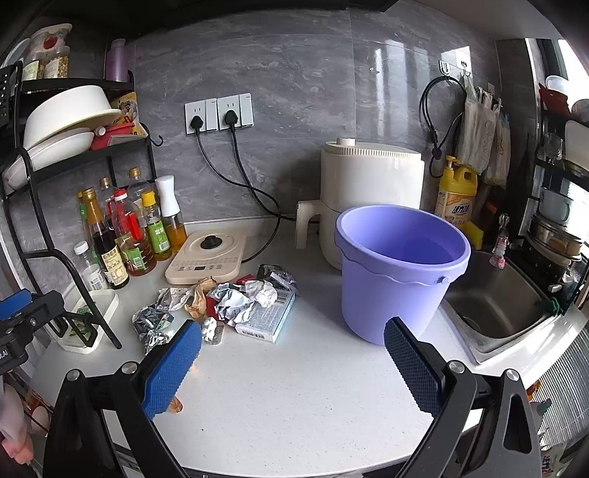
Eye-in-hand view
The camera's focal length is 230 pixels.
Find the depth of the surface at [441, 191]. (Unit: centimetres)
57.6
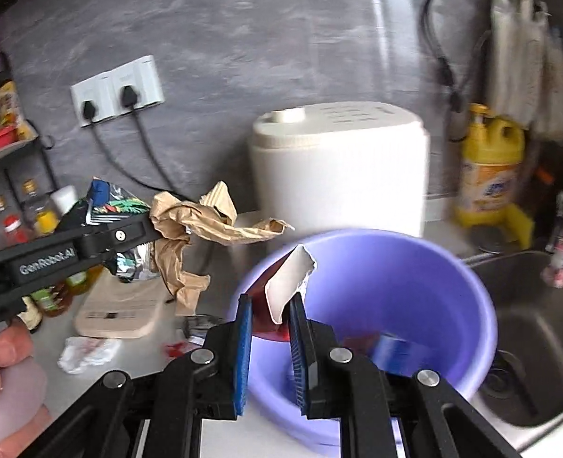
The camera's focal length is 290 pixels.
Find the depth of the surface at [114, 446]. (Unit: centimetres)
4.1
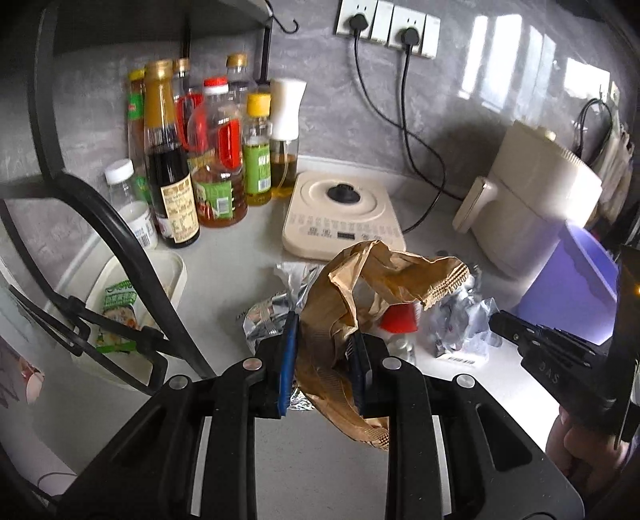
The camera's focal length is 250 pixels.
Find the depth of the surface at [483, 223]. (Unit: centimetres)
38.9
